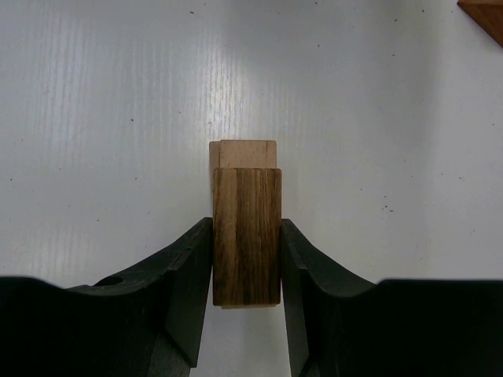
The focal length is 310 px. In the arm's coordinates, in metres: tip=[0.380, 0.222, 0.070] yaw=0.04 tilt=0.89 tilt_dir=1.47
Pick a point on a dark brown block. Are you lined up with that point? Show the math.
Dark brown block: at (247, 194)
Spot straight below the gripper: (246, 225)
Gap right in the picture ≈ -0.001 m
Gap up in the picture ≈ 0.015 m
Picture right, in the arm's axes = (cos(yaw), sin(yaw)) = (cos(0.04), sin(0.04)) = (0.999, 0.040)
Picture up, in the arm's axes = (-sin(yaw), cos(yaw)) = (-0.040, 0.999)
Move = gap right * picture right + gap up * picture up = -0.001 * (0.999, 0.040) + 0.015 * (-0.040, 0.999) = (-0.002, 0.015) m
Target = tip + move = (0.380, 0.222) + (-0.002, 0.015) = (0.378, 0.237) m
Distance to move = sqrt((-0.002)^2 + 0.015^2) = 0.015 m
Lined up (within 0.02 m)? 0.015 < 0.02, so yes
